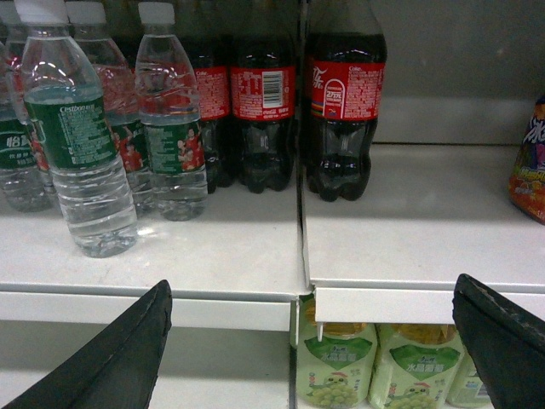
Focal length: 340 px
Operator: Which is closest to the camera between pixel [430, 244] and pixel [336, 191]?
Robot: pixel [430, 244]
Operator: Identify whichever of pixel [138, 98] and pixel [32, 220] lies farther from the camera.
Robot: pixel [32, 220]
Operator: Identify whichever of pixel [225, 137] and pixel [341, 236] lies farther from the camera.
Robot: pixel [225, 137]
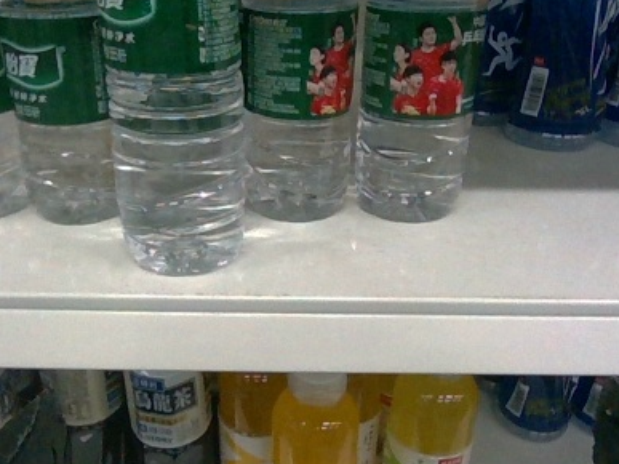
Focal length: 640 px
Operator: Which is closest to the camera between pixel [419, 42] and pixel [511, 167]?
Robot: pixel [419, 42]
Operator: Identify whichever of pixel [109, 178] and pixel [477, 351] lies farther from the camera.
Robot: pixel [109, 178]
